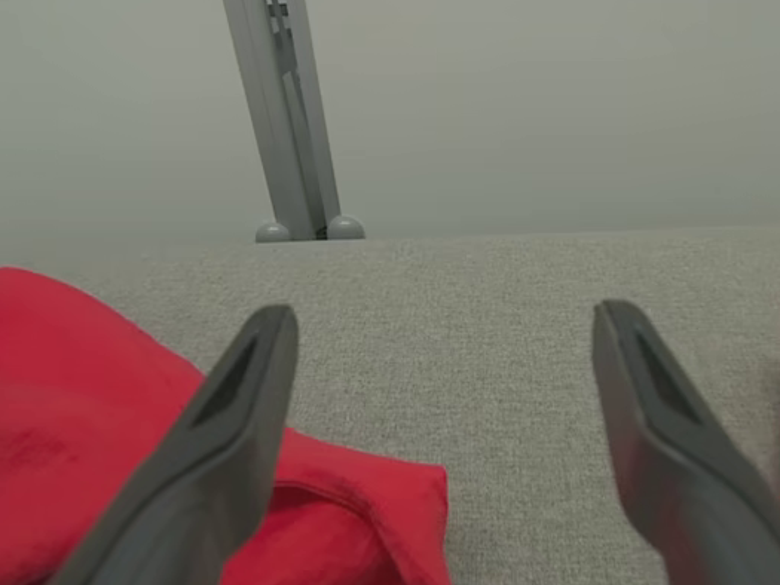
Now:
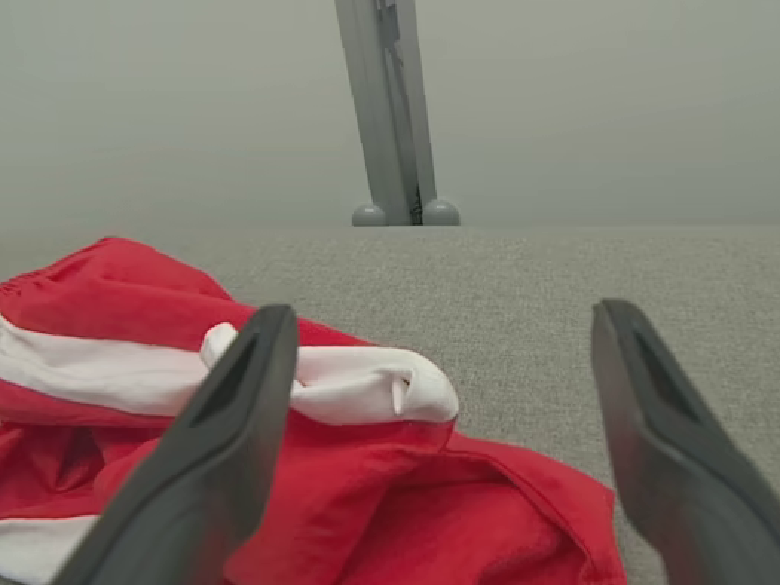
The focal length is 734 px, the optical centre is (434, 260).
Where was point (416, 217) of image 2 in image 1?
[321, 233]
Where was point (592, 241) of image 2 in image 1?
[481, 250]
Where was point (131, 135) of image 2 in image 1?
[20, 158]
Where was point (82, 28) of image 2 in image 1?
out of view
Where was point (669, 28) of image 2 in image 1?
[556, 45]
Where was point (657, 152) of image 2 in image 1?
[552, 163]
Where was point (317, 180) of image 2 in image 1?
[218, 199]
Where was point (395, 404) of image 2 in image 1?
hidden
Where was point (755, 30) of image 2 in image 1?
[636, 45]
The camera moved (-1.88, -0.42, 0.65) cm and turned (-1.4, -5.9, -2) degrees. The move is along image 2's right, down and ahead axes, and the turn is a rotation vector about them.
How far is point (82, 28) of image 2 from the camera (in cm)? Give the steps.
Same point in image 1: out of view, so can't triangulate
Depth ≈ 75.1 cm
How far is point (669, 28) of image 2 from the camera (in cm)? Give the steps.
Same point in image 1: (556, 45)
Lens distortion: small
With the camera's turn undone = (556, 45) rotated by (1.4, 5.9, 2) degrees = (645, 26)
Disparity in x = 645 - 669 = -24 px
Pixels from centre = 645 - 434 = 211 px
Depth = (focal length * move right - pixels from centre * move ahead) / disparity = (734 * (-1.88) - 211 * 0.65) / (-24) = (-1379.92 - 137.15) / (-24) = -1517.07 / (-24) = 63.2 cm
